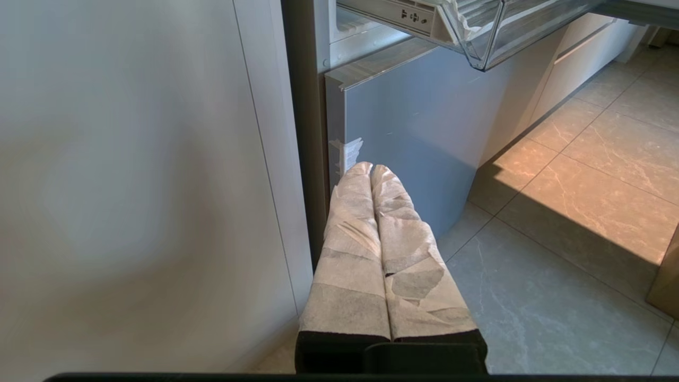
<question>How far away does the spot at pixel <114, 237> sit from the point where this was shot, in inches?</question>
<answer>18.5in</answer>
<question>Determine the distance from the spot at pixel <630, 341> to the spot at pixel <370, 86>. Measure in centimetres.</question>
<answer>112.3cm</answer>
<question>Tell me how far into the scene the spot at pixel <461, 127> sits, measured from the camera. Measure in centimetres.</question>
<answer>87.0cm</answer>
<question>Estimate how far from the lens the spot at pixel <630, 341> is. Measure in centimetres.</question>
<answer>102.1cm</answer>
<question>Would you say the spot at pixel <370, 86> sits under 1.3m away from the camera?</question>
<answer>yes</answer>
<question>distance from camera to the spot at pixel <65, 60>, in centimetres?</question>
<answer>33.2cm</answer>
